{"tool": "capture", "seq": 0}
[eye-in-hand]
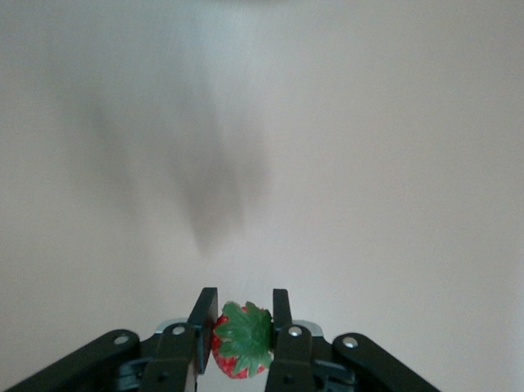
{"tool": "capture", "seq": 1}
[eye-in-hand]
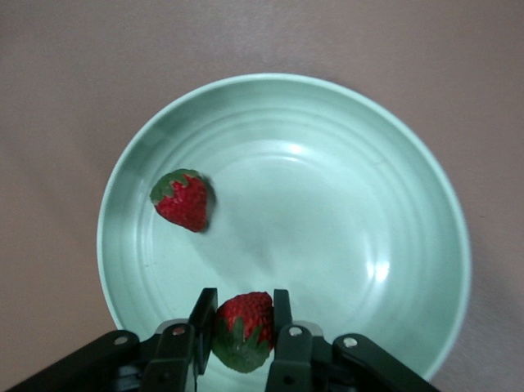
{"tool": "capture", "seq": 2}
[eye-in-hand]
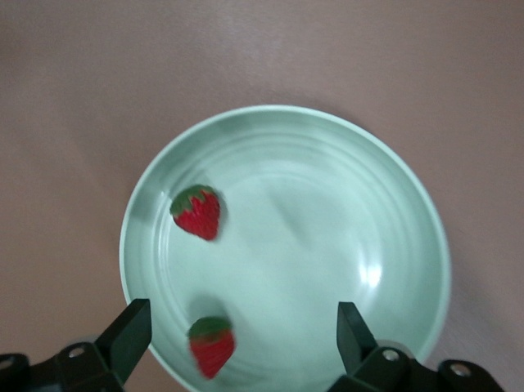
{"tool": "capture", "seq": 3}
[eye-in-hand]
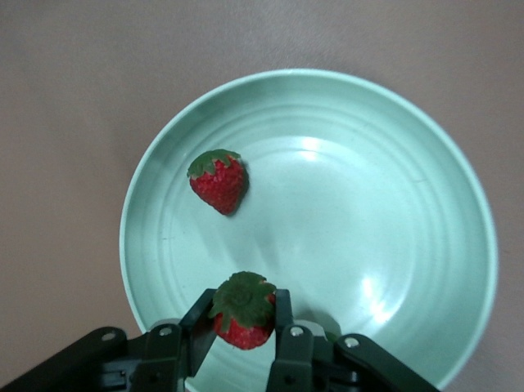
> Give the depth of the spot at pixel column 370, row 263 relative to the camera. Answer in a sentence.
The range from the camera to the spot at pixel column 370, row 263 is 18.3 centimetres.
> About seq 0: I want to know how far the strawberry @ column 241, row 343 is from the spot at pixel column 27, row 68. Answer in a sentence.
The Euclidean distance from the strawberry @ column 241, row 343 to the spot at pixel column 27, row 68 measures 22.3 centimetres.
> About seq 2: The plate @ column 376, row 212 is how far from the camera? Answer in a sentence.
From where the picture was taken, the plate @ column 376, row 212 is about 19.5 centimetres away.
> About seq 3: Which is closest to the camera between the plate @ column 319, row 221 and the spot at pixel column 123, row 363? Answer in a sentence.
Of the plate @ column 319, row 221 and the spot at pixel column 123, row 363, nearest the camera position is the spot at pixel column 123, row 363.
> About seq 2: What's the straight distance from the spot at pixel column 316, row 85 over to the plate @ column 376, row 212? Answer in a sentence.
The real-world distance between the spot at pixel column 316, row 85 and the plate @ column 376, row 212 is approximately 8.8 centimetres.
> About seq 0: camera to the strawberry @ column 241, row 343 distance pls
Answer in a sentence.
The strawberry @ column 241, row 343 sits 13.2 centimetres from the camera.
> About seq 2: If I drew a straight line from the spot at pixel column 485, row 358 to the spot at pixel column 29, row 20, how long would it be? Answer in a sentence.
The actual distance between the spot at pixel column 485, row 358 and the spot at pixel column 29, row 20 is close to 38.6 centimetres.
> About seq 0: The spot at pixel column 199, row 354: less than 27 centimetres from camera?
yep
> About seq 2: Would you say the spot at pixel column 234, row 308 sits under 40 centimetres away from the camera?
yep
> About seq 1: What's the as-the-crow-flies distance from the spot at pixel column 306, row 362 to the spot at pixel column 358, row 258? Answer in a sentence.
The direct distance between the spot at pixel column 306, row 362 and the spot at pixel column 358, row 258 works out to 9.7 centimetres.
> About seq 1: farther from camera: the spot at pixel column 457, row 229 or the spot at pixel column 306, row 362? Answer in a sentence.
Seen from the camera, of the spot at pixel column 457, row 229 and the spot at pixel column 306, row 362 the further one is the spot at pixel column 457, row 229.
